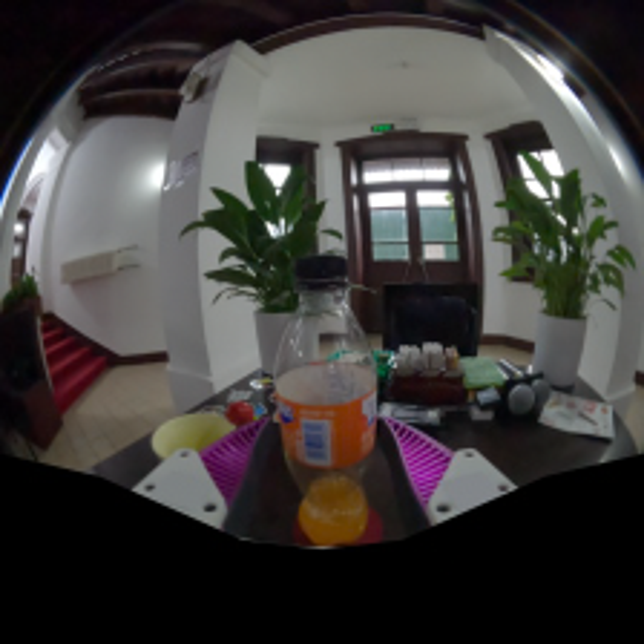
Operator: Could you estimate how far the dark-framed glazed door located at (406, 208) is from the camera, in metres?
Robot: 3.15
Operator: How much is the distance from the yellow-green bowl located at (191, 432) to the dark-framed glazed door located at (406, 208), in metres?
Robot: 3.63
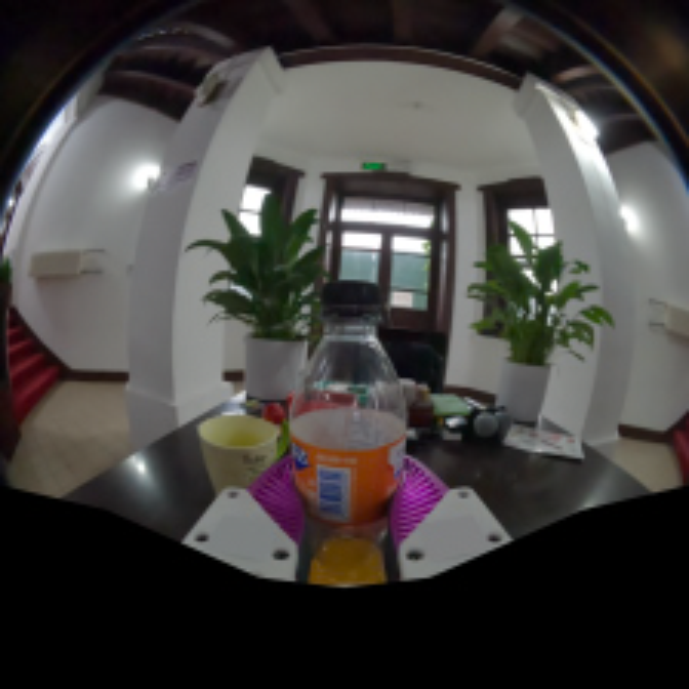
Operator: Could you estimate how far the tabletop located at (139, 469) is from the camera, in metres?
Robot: 0.26
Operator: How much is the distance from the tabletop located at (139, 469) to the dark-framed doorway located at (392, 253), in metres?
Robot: 3.76
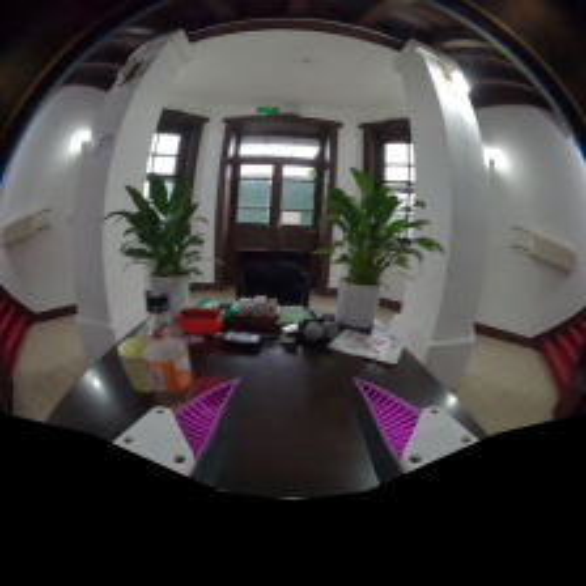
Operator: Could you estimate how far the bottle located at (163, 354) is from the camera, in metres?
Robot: 0.26
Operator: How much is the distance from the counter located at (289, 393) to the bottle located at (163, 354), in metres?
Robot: 0.27
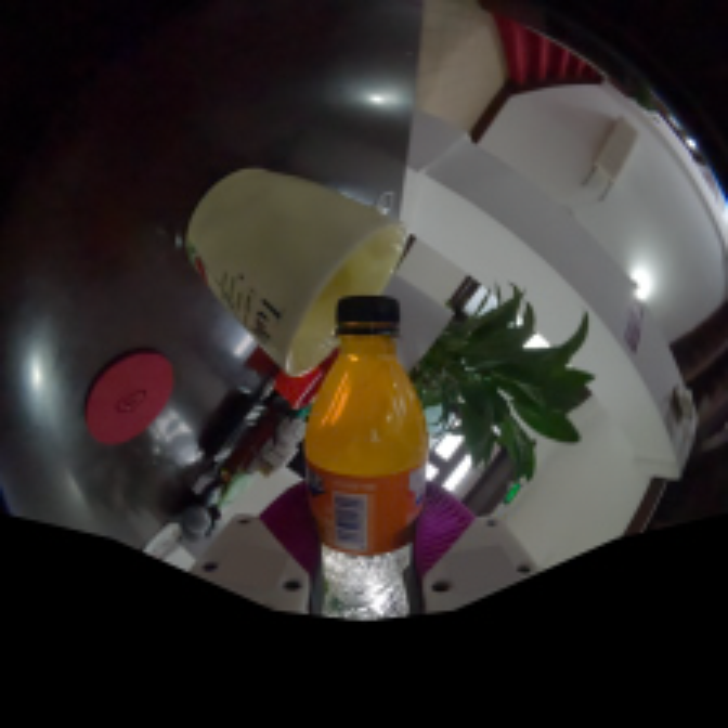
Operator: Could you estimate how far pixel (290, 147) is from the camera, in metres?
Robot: 0.13
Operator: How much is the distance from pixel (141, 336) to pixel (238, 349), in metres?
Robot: 0.13
